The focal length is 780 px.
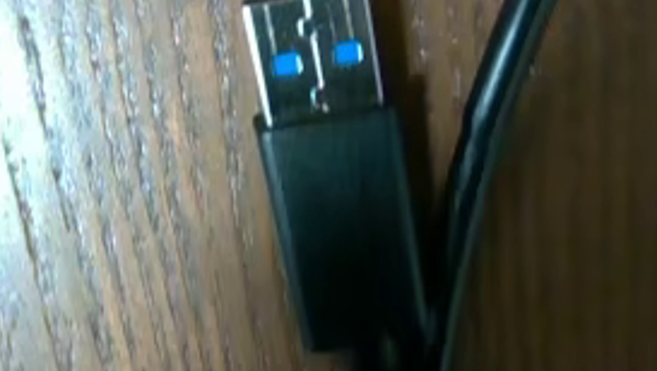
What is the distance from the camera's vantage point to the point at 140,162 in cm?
8.8

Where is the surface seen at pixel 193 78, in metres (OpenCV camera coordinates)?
(-0.014, -0.012, 0.086)

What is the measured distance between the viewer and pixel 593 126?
0.091 m

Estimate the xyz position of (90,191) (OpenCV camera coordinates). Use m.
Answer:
(-0.026, 0.001, 0.089)

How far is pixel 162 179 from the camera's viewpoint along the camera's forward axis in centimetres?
8.9

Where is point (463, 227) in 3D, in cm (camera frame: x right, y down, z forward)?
(1.6, 0.5, 9.1)

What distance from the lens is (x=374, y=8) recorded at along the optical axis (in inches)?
3.35

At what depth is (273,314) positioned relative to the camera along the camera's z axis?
0.095 m

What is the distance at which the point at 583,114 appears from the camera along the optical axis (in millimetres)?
91

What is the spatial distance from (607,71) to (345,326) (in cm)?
4.3

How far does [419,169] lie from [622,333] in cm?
3.6

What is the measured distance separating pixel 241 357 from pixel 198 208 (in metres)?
0.019

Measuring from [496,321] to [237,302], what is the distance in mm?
32

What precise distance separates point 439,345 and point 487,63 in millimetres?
34

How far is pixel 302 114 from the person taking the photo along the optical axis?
0.085 m

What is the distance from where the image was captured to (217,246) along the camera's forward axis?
0.092 metres

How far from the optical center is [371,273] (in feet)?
0.293
